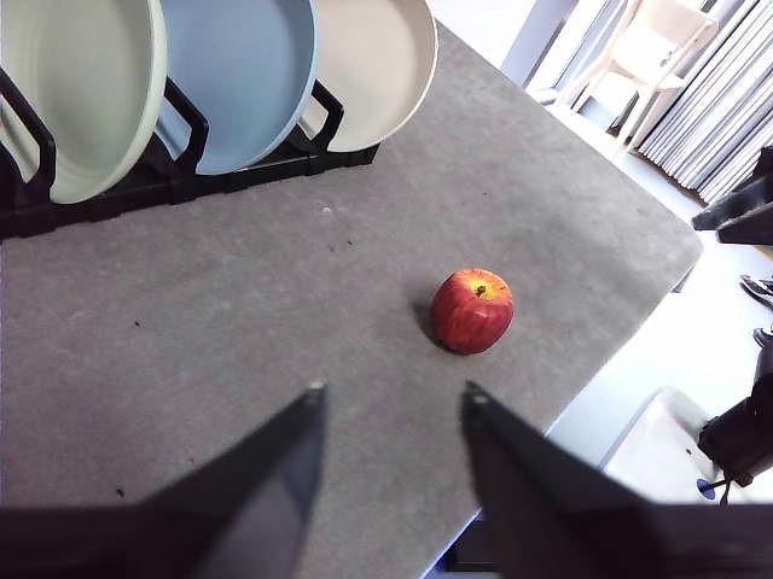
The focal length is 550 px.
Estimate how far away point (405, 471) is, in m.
0.400
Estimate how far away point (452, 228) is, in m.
0.631
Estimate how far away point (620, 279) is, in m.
0.705
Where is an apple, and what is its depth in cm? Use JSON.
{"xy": [474, 308], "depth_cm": 45.9}
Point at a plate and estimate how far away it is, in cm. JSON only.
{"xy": [243, 54], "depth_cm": 48.7}
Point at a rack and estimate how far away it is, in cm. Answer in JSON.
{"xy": [162, 180], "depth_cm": 47.3}
